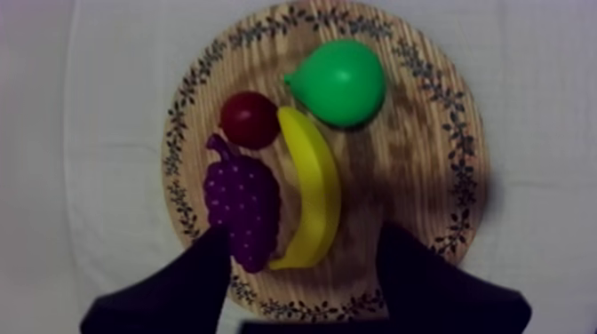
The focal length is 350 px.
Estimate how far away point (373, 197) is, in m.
0.309
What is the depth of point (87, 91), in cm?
40.9
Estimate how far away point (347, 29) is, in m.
0.294
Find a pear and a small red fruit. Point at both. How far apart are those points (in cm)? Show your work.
Pear: pixel (338, 83), depth: about 24.9 cm
Small red fruit: pixel (250, 120), depth: about 29.2 cm
Gap in the image plane: about 7.4 cm
Depth gap = 29.2 - 24.9 = 4.3 cm
Straight-line distance = sqrt(gap in the image plane^2 + depth gap^2) = sqrt(7.4^2 + 4.3^2) = 8.6 cm
